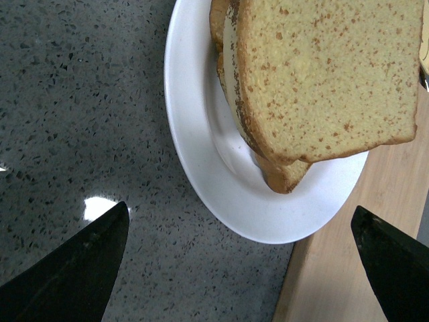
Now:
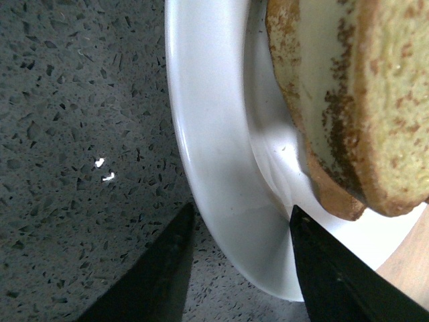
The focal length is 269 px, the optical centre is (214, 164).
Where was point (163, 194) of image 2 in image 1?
[161, 170]
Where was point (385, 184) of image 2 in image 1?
[271, 145]
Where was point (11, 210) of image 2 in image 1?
[80, 168]
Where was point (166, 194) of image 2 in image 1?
[163, 170]
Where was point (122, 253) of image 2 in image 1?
[136, 204]
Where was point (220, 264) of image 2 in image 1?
[199, 225]
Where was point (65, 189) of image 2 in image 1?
[107, 160]
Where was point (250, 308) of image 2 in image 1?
[224, 266]
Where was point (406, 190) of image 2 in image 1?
[285, 150]
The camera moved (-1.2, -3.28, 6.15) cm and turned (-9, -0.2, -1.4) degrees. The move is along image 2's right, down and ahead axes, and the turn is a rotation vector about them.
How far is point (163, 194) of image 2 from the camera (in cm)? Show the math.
Same point in image 1: (161, 170)
Lens distortion: small
Without the rotation = (161, 170) rotated by (9, 0.2, 1.4) degrees = (162, 126)
Parallax in y = 126 - 194 = -68 px
Pixels from centre = 126 - 164 = -38 px
Depth = (focal length * move down - pixels from centre * move ahead) / parallax = (269 * (-3.28) - (-38) * 6.15) / (-68) = (-882.32 - (-233.7)) / (-68) = -648.62 / (-68) = 9.5 cm
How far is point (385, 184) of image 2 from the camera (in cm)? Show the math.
Same point in image 1: (271, 145)
Lens distortion: small
Without the rotation = (271, 145) rotated by (9, 0.2, 1.4) degrees = (274, 103)
Parallax in x = 274 - 385 = -111 px
Pixels from centre = 274 - 214 = 60 px
Depth = (focal length * move right - pixels from centre * move ahead) / parallax = (269 * (-1.2) - 60 * 6.15) / (-111) = (-322.8 - 369) / (-111) = -691.8 / (-111) = 6.2 cm
